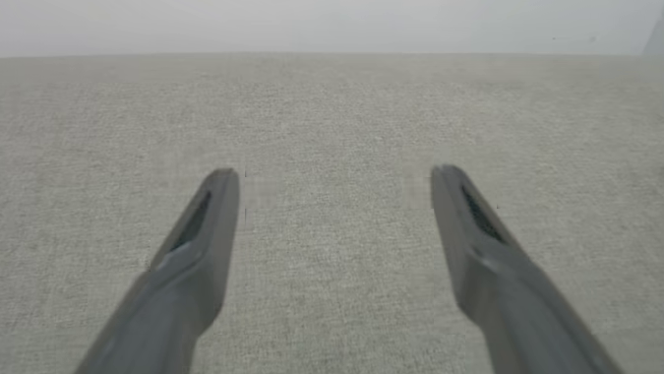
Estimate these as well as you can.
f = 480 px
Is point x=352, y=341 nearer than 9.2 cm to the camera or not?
Nope

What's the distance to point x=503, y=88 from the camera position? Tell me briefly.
I'd estimate 40.4 cm.

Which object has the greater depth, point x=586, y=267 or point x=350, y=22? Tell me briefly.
The more distant is point x=350, y=22.

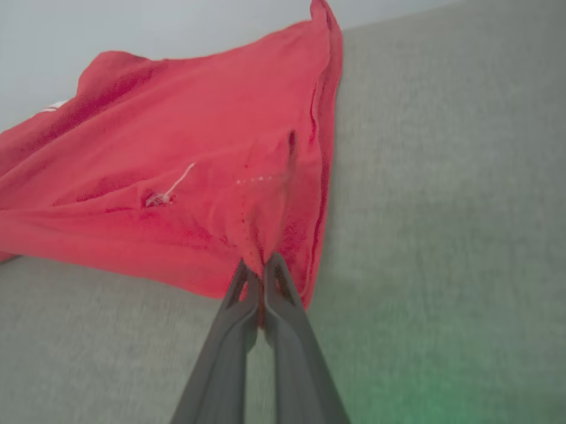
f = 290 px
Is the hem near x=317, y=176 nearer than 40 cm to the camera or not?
Yep

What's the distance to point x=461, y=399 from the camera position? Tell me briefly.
I'd estimate 10.6 cm.

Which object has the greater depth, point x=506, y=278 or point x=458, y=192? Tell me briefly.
The more distant is point x=458, y=192.

